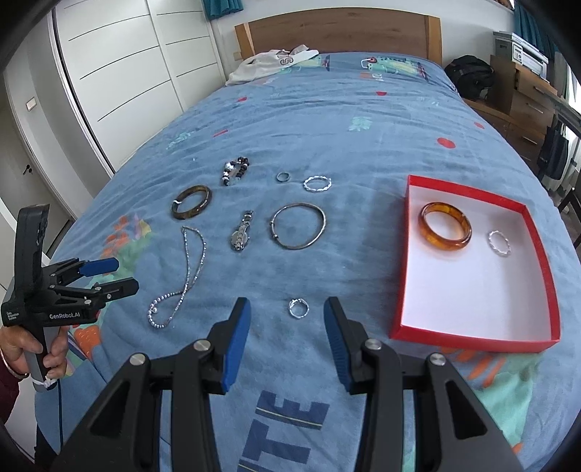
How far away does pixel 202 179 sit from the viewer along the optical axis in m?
0.384

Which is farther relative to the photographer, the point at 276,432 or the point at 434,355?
the point at 276,432

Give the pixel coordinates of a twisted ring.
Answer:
(499,243)

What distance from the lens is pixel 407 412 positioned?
126 millimetres

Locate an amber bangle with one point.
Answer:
[446,231]

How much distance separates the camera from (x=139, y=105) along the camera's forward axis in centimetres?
92.5

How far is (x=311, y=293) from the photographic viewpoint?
213mm

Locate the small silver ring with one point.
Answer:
(299, 309)

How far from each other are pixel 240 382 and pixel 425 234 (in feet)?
0.830

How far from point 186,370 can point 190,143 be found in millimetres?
621

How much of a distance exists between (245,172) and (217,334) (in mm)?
329

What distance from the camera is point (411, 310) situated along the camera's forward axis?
18.2 centimetres

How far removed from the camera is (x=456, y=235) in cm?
21.8

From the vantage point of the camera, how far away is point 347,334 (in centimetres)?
8.3

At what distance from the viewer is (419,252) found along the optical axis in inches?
8.62

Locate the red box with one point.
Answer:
(476, 336)

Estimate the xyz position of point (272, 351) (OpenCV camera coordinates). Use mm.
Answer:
(-14, 98, 187)

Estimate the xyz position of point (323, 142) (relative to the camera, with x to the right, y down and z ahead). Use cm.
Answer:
(6.9, -19.3, 39.0)

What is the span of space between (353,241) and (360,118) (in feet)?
1.274

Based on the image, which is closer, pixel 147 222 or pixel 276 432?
pixel 276 432

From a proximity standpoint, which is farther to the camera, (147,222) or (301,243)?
(147,222)
